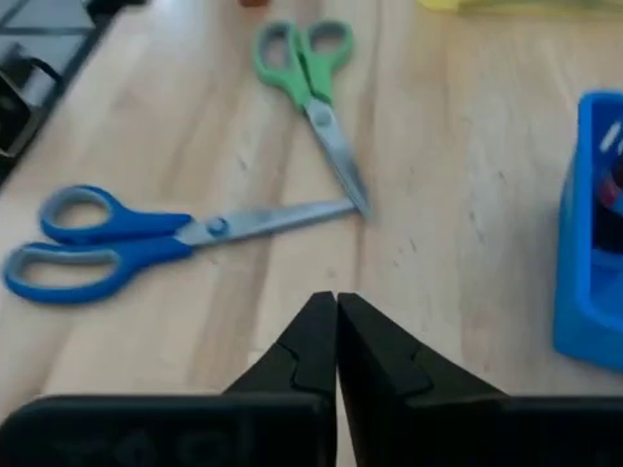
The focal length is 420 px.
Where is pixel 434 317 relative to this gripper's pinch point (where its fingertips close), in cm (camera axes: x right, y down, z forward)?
(5.0, 1.9, 8.3)

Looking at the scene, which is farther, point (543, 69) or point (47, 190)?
point (543, 69)

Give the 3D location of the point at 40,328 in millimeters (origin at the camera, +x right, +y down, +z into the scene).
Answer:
(-135, 48, 201)

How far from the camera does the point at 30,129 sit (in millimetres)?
273

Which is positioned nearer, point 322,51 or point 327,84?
point 327,84

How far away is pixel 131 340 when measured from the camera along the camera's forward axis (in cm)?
19.5

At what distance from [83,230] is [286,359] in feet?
0.636

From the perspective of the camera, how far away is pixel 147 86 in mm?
303

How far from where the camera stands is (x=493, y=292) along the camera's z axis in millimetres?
198

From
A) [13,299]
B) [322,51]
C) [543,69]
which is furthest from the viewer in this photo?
[322,51]

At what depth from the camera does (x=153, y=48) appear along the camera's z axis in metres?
0.329

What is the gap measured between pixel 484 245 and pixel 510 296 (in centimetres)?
2.8

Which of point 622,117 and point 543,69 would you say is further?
point 543,69

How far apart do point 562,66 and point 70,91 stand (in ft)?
1.141

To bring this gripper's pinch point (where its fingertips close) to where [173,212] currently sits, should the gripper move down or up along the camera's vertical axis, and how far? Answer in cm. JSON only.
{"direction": "up", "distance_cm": 3.1}

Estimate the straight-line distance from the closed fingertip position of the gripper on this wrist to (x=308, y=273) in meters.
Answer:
0.100

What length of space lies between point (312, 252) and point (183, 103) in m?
0.153

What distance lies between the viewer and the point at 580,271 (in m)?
0.147

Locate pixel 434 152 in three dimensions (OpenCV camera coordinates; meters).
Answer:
(0.071, -0.047, 0.248)

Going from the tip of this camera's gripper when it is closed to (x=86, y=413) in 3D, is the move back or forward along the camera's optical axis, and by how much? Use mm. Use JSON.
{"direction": "back", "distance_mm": 76}

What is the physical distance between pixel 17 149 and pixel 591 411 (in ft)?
1.051

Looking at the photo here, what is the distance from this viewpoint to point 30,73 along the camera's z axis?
0.289 m

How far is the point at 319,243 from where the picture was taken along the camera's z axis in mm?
219

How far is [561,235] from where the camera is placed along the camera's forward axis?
20.2 centimetres

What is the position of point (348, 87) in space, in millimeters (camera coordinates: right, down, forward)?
(25, -99, 286)

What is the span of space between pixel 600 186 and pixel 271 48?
23.7 cm

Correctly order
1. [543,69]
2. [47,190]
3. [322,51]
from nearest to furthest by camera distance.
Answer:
1. [47,190]
2. [543,69]
3. [322,51]
